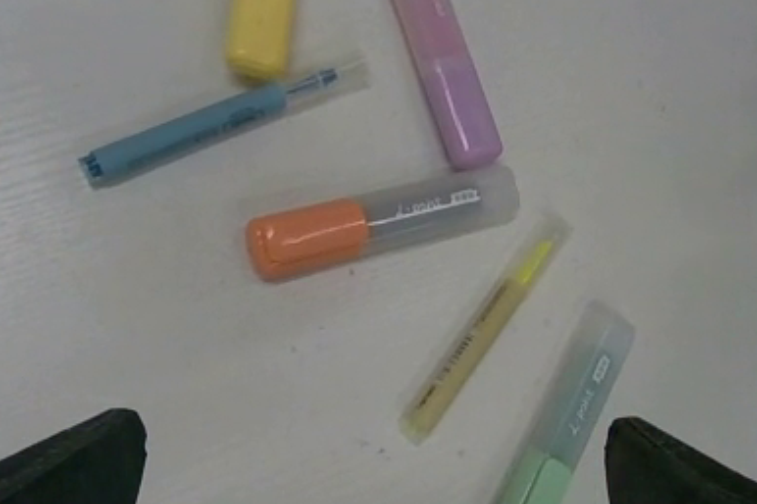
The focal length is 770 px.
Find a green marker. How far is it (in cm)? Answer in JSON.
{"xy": [538, 481], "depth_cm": 32.1}
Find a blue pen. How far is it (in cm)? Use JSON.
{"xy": [177, 138], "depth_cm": 28.1}
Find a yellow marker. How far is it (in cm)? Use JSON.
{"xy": [263, 4], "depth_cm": 28.9}
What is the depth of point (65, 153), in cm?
27.5
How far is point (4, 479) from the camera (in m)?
0.10
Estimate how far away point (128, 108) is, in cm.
28.4
